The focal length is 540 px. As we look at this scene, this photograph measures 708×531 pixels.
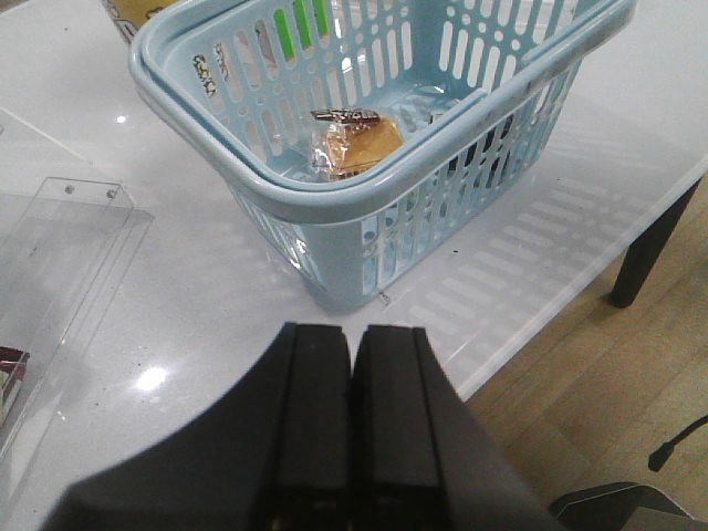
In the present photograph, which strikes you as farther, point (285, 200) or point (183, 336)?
point (183, 336)

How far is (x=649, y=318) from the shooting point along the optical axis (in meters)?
1.19

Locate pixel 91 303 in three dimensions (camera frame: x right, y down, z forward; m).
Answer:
(-0.229, 0.055, 0.475)

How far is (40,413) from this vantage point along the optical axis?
0.42 metres

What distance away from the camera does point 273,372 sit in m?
0.09

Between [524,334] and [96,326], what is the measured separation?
1.158 feet

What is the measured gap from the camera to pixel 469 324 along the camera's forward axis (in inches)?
17.09

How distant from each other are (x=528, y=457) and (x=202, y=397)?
2.756 feet

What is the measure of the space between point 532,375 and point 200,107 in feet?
3.32

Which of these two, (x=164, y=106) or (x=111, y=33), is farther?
(x=111, y=33)

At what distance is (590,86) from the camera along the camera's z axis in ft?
1.88

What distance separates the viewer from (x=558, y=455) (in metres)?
1.05

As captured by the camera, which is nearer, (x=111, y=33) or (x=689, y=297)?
(x=111, y=33)

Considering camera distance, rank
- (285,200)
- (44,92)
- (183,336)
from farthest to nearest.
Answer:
1. (44,92)
2. (183,336)
3. (285,200)

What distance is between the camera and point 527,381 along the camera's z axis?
3.744ft

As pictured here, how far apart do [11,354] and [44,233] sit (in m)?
0.14

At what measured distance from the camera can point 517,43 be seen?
478 millimetres

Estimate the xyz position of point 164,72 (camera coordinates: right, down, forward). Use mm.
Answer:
(-120, -107, 345)

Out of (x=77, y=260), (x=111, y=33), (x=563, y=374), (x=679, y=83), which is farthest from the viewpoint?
(x=563, y=374)

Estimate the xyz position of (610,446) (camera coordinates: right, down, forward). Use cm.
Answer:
(49.1, 39.6, 105.4)

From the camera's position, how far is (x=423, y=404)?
0.09 m

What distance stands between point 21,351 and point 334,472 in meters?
0.45

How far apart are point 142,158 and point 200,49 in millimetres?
208
